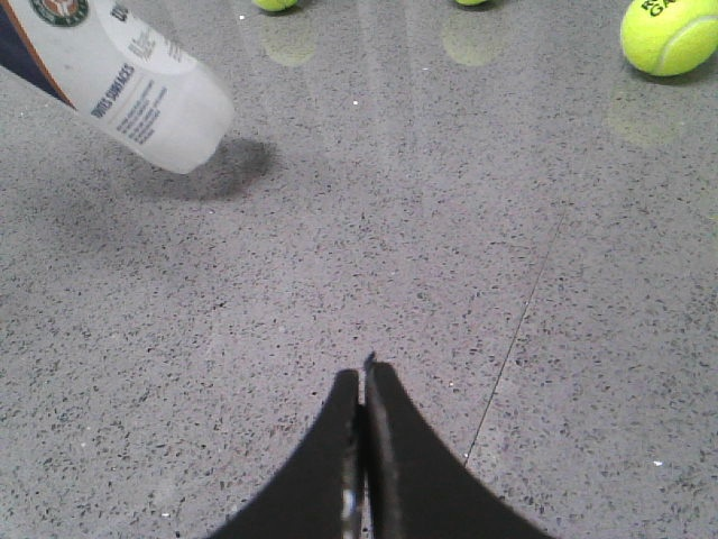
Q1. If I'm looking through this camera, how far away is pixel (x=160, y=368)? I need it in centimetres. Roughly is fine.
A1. From the viewpoint of this photo, pixel (x=160, y=368) is 31 centimetres away.

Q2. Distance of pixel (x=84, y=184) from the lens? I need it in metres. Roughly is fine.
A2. In this image, the depth of pixel (x=84, y=184) is roughly 0.44 metres.

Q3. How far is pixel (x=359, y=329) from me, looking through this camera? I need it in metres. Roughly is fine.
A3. Seen from the camera, pixel (x=359, y=329) lies at a depth of 0.30 metres.

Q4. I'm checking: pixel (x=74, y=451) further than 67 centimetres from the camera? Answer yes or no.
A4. no

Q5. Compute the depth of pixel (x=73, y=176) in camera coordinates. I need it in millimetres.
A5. Pixel (x=73, y=176) lies at roughly 449 millimetres from the camera.

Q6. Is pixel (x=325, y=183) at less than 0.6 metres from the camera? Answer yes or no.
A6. yes

